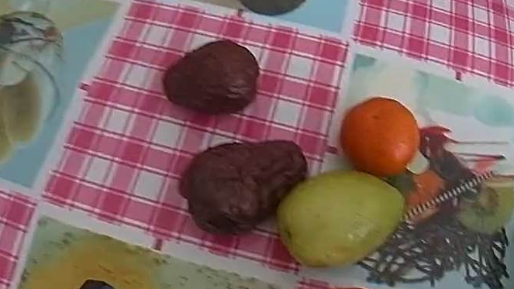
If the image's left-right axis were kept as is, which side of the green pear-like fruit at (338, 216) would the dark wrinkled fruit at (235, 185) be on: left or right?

Left

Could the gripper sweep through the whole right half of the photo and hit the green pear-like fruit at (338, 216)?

Yes

